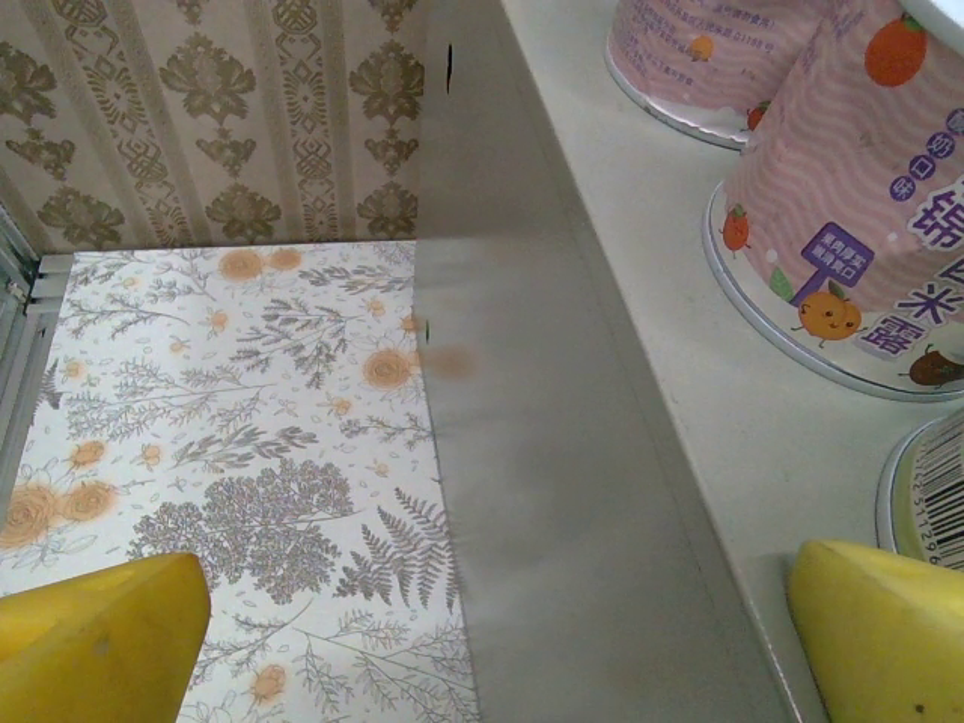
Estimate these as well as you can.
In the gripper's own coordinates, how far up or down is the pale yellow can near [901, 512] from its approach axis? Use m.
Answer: You need 0.003 meters up.
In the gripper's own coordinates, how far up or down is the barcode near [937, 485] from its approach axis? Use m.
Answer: You need 0.010 meters up.
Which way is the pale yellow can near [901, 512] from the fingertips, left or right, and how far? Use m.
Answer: I'd say 0.072 meters to the right.
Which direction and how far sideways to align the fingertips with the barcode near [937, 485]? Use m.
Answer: For the barcode near [937, 485]: 0.075 meters to the right.
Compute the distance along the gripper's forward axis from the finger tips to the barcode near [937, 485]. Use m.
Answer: Around 0.010 meters forward.
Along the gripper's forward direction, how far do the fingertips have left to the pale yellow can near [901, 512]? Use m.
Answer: About 0.012 meters along the axis.
